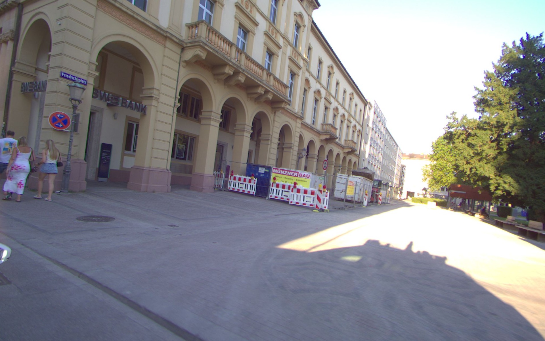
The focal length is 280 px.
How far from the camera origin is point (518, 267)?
6.45m

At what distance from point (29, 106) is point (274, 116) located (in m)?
14.4

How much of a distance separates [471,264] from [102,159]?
16.1m

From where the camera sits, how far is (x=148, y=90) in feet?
42.1

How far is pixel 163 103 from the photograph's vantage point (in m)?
13.0

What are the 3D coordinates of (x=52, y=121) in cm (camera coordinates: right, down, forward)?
(-731, -180, 926)

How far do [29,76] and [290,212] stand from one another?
12336 mm

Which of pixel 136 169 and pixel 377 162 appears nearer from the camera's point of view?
pixel 136 169

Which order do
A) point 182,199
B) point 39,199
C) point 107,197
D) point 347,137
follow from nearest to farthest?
point 39,199 < point 107,197 < point 182,199 < point 347,137

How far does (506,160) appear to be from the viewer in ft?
74.1

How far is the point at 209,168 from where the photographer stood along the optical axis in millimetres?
16212

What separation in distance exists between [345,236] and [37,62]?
1452cm

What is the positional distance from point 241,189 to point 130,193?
7.65 m

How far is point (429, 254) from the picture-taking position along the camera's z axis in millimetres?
6809

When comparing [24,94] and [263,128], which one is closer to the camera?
[24,94]

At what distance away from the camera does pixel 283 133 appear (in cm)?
2582

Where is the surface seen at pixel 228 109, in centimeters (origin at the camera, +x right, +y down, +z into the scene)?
(-377, -546, 2333)

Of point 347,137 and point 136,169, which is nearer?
point 136,169

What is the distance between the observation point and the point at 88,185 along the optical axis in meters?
11.9

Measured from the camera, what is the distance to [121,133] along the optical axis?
1572 centimetres

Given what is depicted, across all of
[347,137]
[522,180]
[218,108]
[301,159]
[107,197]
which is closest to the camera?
[107,197]

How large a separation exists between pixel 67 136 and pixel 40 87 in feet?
9.13

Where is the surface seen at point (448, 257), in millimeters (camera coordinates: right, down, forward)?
(4209, 1824, 6750)
